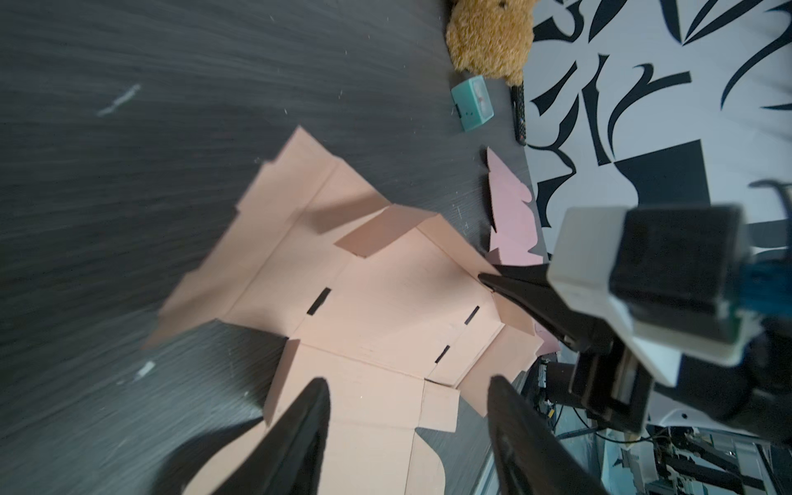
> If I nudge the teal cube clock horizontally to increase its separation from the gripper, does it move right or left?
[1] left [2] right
2
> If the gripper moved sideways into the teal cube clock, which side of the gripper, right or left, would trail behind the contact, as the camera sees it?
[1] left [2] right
1
